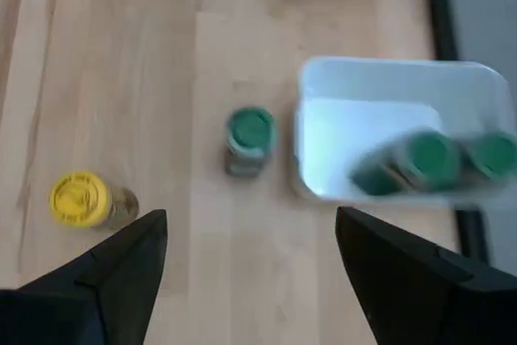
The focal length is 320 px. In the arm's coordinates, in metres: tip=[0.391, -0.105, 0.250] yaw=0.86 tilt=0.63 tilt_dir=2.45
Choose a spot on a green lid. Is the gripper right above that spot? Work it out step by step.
Green lid: pixel (495, 152)
Spot straight below the gripper: (230, 246)
Offset right in the picture ≈ 0.216 m
Offset up in the picture ≈ 0.072 m
Picture right, in the arm's axes = (cos(yaw), sin(yaw)) = (cos(0.86), sin(0.86)) = (0.652, 0.758)
Picture up, in the arm's axes = (-sin(yaw), cos(yaw)) = (-0.758, 0.652)
Move = offset right * picture right + offset up * picture up = 0.216 * (0.652, 0.758) + 0.072 * (-0.758, 0.652) = (0.086, 0.211) m
New position = tip + move = (0.391, -0.105) + (0.086, 0.211) = (0.477, 0.106) m
Distance to move = sqrt(0.086^2 + 0.211^2) = 0.228 m
Lined up (within 0.02 m)? 0.228 >= 0.02, so no
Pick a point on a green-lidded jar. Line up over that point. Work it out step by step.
Green-lidded jar: pixel (251, 140)
Spot straight below the gripper: (230, 246)
Offset right in the picture ≈ 0.015 m
Offset up in the picture ≈ 0.083 m
Picture right, in the arm's axes = (cos(yaw), sin(yaw)) = (cos(0.86), sin(0.86)) = (0.652, 0.758)
Picture up, in the arm's axes = (-sin(yaw), cos(yaw)) = (-0.758, 0.652)
Move = offset right * picture right + offset up * picture up = 0.015 * (0.652, 0.758) + 0.083 * (-0.758, 0.652) = (-0.053, 0.065) m
New position = tip + move = (0.391, -0.105) + (-0.053, 0.065) = (0.338, -0.040) m
Distance to move = sqrt((-0.053)^2 + 0.065^2) = 0.084 m
Already lined up (within 0.02 m)? 0.084 >= 0.02, so no
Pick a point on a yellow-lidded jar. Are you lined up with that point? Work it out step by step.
Yellow-lidded jar: pixel (90, 202)
Spot straight below the gripper: (230, 246)
Offset right in the picture ≈ -0.115 m
Offset up in the picture ≈ 0.030 m
Picture right, in the arm's axes = (cos(yaw), sin(yaw)) = (cos(0.86), sin(0.86)) = (0.652, 0.758)
Picture up, in the arm's axes = (-sin(yaw), cos(yaw)) = (-0.758, 0.652)
Move = offset right * picture right + offset up * picture up = -0.115 * (0.652, 0.758) + 0.030 * (-0.758, 0.652) = (-0.098, -0.068) m
New position = tip + move = (0.391, -0.105) + (-0.098, -0.068) = (0.293, -0.173) m
Distance to move = sqrt((-0.098)^2 + (-0.068)^2) = 0.119 m
Lined up (within 0.02 m)? 0.119 >= 0.02, so no
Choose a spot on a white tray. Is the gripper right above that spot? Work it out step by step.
White tray: pixel (371, 98)
Spot straight below the gripper: (230, 246)
Offset right in the picture ≈ 0.169 m
Offset up in the picture ≈ 0.170 m
Picture right, in the arm's axes = (cos(yaw), sin(yaw)) = (cos(0.86), sin(0.86)) = (0.652, 0.758)
Picture up, in the arm's axes = (-sin(yaw), cos(yaw)) = (-0.758, 0.652)
Move = offset right * picture right + offset up * picture up = 0.169 * (0.652, 0.758) + 0.170 * (-0.758, 0.652) = (-0.019, 0.239) m
New position = tip + move = (0.391, -0.105) + (-0.019, 0.239) = (0.372, 0.134) m
Distance to move = sqrt((-0.019)^2 + 0.239^2) = 0.240 m
Lined up (within 0.02 m)? 0.240 >= 0.02, so no
